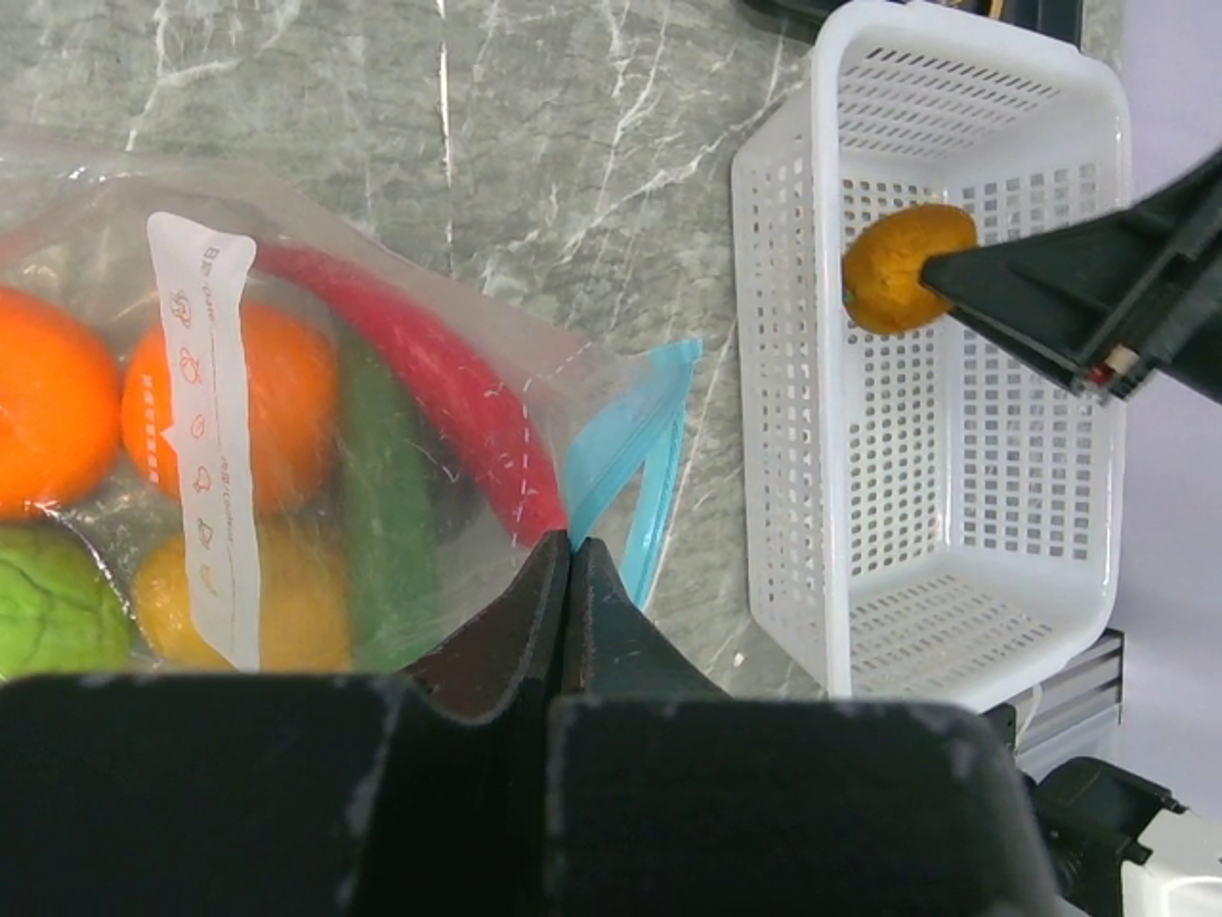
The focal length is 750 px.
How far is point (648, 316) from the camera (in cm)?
39.7
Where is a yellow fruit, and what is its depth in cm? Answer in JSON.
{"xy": [888, 300], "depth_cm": 34.7}
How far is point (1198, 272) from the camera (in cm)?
28.5
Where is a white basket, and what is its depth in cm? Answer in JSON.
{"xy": [936, 488], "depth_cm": 52.9}
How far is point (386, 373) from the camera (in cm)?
24.9
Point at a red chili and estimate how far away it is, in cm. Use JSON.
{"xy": [472, 409], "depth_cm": 25.5}
